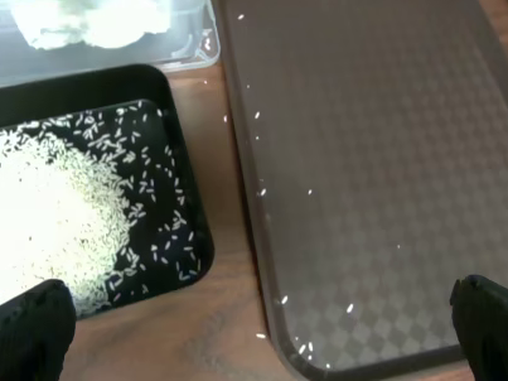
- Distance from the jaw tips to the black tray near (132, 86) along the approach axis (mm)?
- 277 millimetres
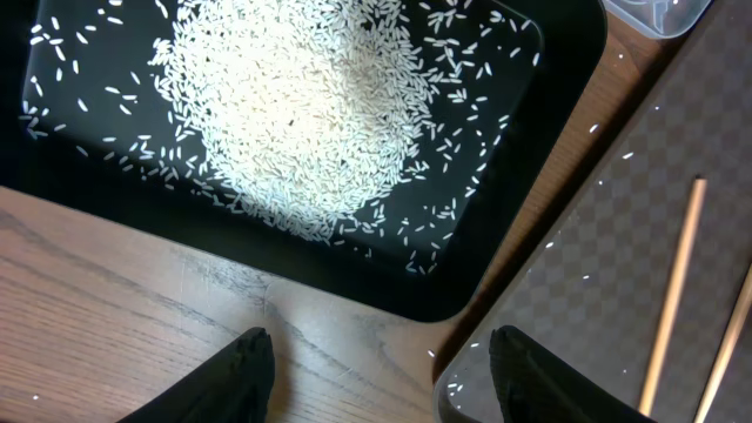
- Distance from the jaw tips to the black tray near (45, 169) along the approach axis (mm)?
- 118 millimetres
